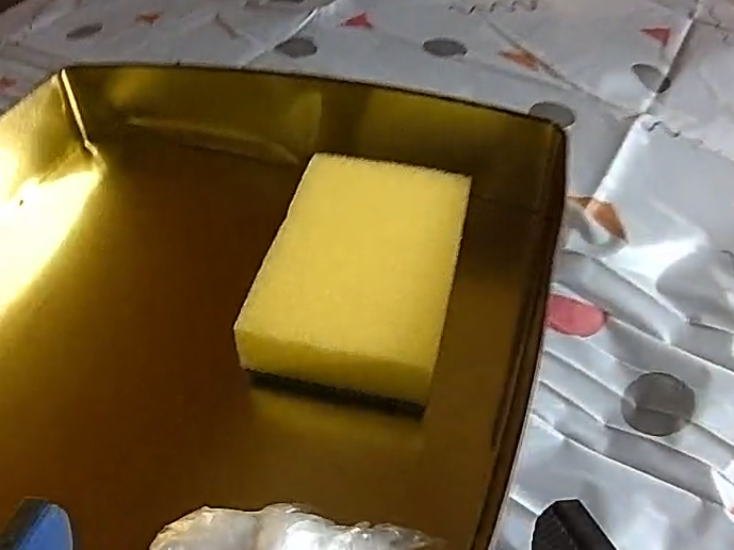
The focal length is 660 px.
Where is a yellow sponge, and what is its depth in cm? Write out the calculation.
Location: (359, 281)
Edge pixels: (263, 261), (450, 299)
Size in pixels = sqrt((450 - 263)**2 + (299 - 261)**2) = 191 px
Physical size ~ 6.8 cm
Depth = focal length * physical size / size in pixels = 660 * 6.8 / 191 = 23.5 cm
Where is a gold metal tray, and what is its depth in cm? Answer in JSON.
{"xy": [50, 348], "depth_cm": 26.7}
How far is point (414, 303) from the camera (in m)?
0.220
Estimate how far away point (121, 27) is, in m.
0.483
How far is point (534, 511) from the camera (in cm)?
20.5
